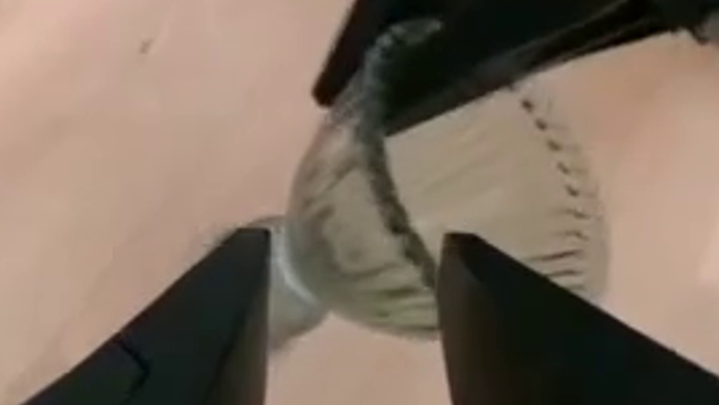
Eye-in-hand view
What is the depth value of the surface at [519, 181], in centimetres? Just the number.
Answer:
18.2
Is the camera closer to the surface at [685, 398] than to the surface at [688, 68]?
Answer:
Yes.
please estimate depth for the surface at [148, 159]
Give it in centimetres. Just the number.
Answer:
32.1
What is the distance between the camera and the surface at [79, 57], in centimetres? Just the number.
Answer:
33.0
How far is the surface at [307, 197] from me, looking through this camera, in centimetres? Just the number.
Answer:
17.2
